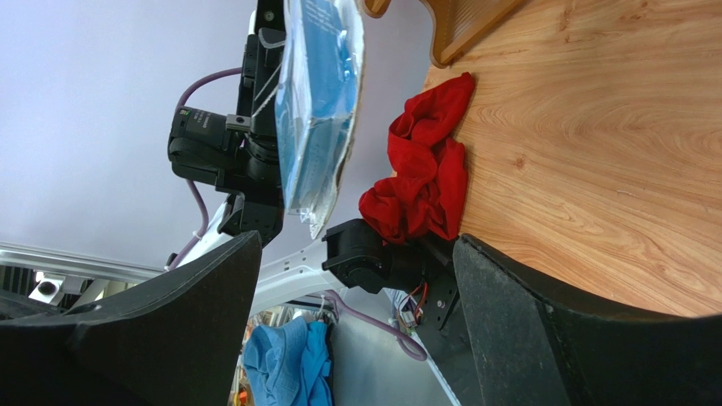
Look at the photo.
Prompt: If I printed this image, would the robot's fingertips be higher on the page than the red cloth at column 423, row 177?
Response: No.

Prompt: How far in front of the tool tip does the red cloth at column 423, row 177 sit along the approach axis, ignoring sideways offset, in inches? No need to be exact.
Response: Estimated 11 in.

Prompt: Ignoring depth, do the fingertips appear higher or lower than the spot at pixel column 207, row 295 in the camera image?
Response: In the camera image, the fingertips appear higher than the spot at pixel column 207, row 295.

